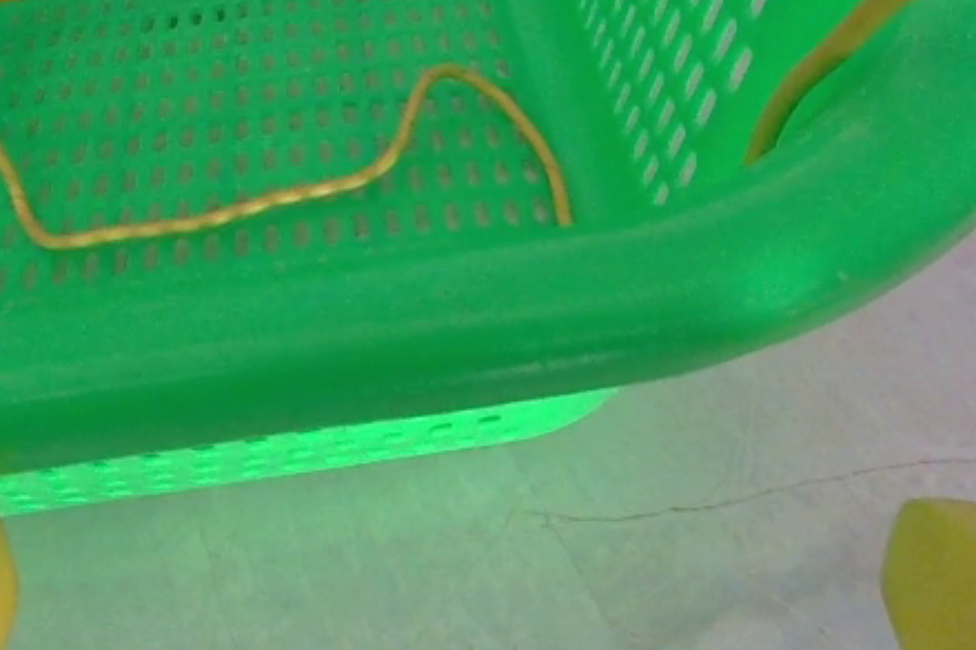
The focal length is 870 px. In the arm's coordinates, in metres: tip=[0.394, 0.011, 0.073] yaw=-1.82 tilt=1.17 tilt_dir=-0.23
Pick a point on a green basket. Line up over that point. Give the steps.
Green basket: at (402, 331)
Where the gripper would land: (447, 551)
Offset right in the image ~ -0.002 m
Offset up in the image ~ 0.006 m
Image right, in the arm's axes = (cos(yaw), sin(yaw)) = (cos(-1.82), sin(-1.82)) = (-0.247, -0.969)
Image up, in the arm's axes = (-sin(yaw), cos(yaw)) = (0.969, -0.247)
Move = offset right * image right + offset up * image up = -0.002 * (-0.247, -0.969) + 0.006 * (0.969, -0.247) = (0.006, 0.000) m
New position = tip + move = (0.394, 0.011) + (0.006, 0.000) = (0.400, 0.011) m
Distance to move = sqrt(0.006**2 + 0.000**2) = 0.006 m
Already lined up (within 0.02 m)? 0.006 < 0.02, so yes
